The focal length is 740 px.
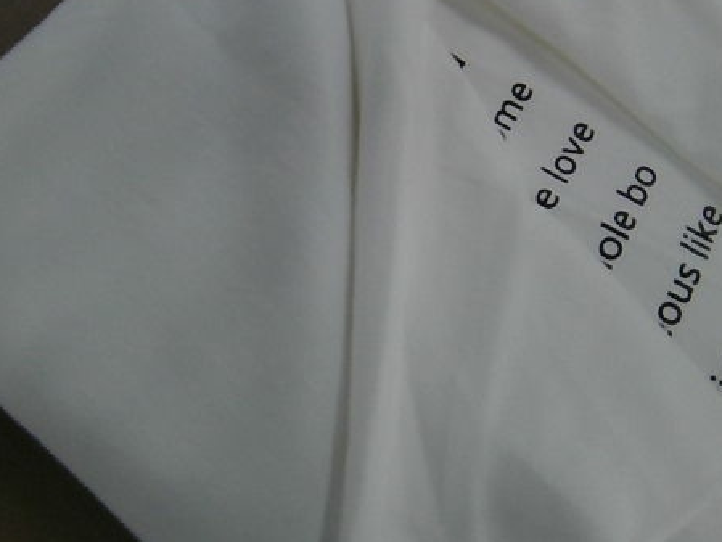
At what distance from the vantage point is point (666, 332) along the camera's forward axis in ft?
0.715

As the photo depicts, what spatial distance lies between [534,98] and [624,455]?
11.4 centimetres

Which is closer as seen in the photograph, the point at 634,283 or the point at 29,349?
the point at 29,349

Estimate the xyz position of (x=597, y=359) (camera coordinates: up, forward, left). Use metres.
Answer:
(-0.023, 0.194, -0.061)

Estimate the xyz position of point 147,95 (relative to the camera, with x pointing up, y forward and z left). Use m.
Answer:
(0.045, 0.189, 0.055)

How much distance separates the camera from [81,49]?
0.191 m

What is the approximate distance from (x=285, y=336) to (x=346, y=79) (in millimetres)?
71

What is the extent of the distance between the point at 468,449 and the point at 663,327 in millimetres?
81

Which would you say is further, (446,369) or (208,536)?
(446,369)

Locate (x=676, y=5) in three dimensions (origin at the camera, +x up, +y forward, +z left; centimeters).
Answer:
(9.1, 25.9, -10.8)

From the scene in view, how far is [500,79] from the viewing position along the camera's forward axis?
23.9 centimetres

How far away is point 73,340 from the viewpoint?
0.540 feet

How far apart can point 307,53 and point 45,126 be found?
0.225 feet

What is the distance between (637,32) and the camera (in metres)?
0.253

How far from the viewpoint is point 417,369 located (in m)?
0.180

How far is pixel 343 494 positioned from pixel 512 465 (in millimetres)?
41

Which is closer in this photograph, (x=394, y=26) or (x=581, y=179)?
(x=394, y=26)

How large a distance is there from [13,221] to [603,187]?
0.168 m

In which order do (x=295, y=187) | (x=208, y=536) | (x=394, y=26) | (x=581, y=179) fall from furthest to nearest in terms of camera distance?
(x=581, y=179)
(x=394, y=26)
(x=295, y=187)
(x=208, y=536)

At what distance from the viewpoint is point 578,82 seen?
0.244 meters

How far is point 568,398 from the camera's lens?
0.613 ft

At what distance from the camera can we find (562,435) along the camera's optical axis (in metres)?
0.181

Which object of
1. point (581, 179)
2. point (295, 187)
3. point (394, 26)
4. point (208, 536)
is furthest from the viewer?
point (581, 179)
